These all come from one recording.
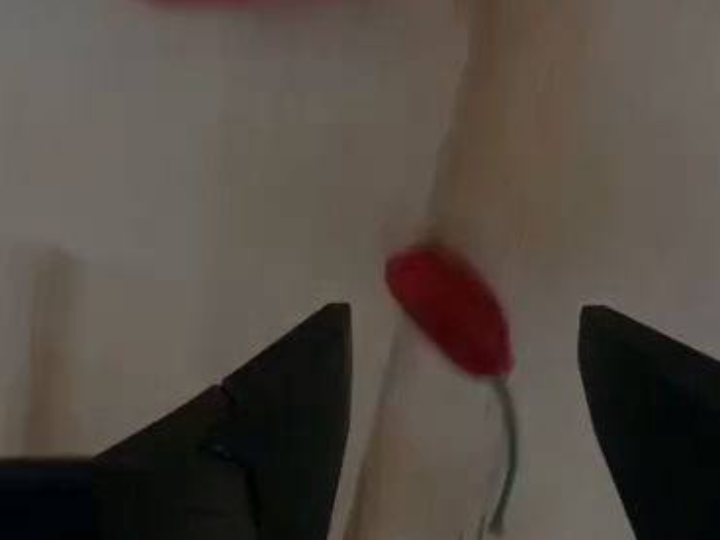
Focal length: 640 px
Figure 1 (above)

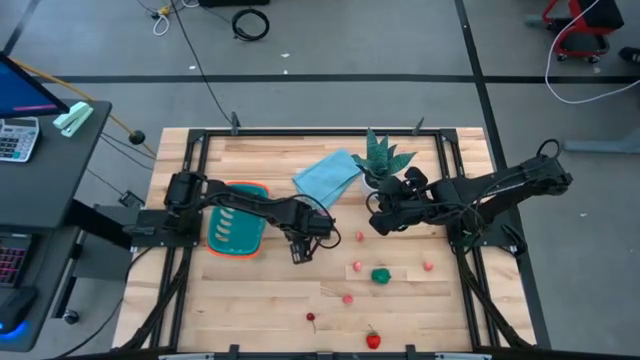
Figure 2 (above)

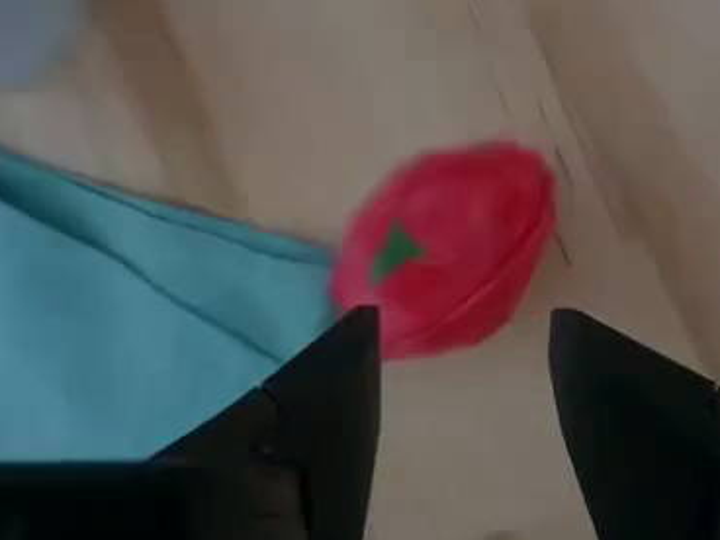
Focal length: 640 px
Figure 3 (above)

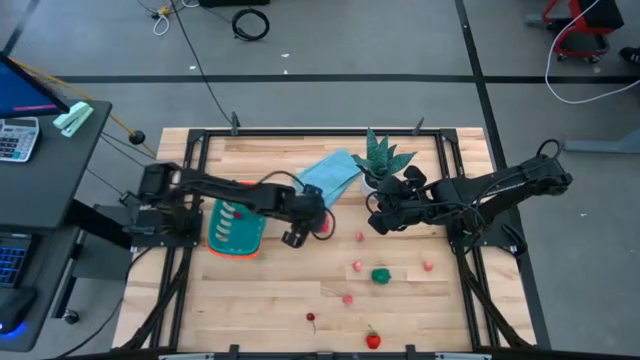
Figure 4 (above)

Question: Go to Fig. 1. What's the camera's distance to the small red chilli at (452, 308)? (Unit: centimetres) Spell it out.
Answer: thirteen centimetres

